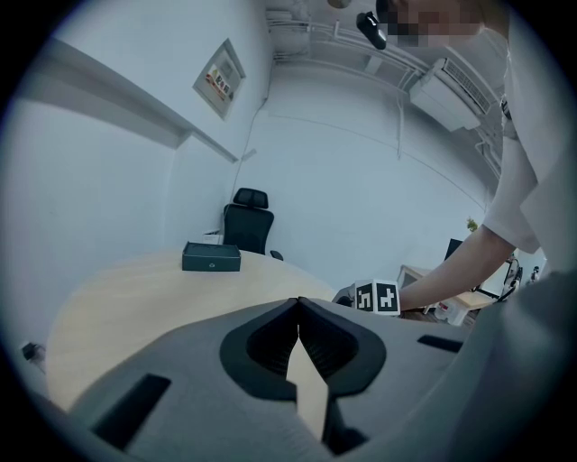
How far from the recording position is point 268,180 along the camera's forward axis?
4.683ft

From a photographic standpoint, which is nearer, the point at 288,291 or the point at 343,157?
the point at 288,291

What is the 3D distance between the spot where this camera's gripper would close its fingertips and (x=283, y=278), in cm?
55.3

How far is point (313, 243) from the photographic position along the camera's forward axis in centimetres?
149.3

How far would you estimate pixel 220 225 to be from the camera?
1.434m

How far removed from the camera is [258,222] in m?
1.402

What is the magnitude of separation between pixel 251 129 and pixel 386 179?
1678mm

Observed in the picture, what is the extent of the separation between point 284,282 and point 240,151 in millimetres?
1393

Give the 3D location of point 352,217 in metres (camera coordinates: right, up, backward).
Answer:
(0.653, 0.157, -1.437)

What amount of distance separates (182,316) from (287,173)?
1.442 metres

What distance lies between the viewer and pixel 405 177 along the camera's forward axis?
134.4cm

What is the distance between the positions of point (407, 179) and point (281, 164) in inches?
60.63

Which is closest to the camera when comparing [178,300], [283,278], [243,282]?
[178,300]

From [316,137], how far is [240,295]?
1635mm

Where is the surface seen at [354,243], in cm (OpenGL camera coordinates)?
(70.0, -13.6, -146.9)

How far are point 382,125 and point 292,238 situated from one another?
1822mm

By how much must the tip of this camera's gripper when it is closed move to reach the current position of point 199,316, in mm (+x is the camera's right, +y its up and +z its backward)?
(-262, -179, -185)

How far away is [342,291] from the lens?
33.9 centimetres

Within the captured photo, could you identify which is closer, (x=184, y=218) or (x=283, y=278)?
(x=283, y=278)

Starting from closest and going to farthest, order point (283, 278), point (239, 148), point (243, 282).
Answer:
point (243, 282)
point (283, 278)
point (239, 148)

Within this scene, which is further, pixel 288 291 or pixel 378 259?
pixel 378 259

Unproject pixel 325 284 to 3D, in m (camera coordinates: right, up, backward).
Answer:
(0.163, -0.273, -0.661)

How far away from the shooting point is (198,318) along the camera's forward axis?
287 millimetres

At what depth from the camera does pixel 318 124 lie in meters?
1.327

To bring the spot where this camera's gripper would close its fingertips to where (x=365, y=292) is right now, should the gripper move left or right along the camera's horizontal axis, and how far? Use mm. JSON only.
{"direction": "right", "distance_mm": 131}

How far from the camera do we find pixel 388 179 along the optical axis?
136.3cm

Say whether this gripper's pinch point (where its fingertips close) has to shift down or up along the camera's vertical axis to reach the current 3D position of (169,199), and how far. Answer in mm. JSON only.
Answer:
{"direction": "up", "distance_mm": 268}
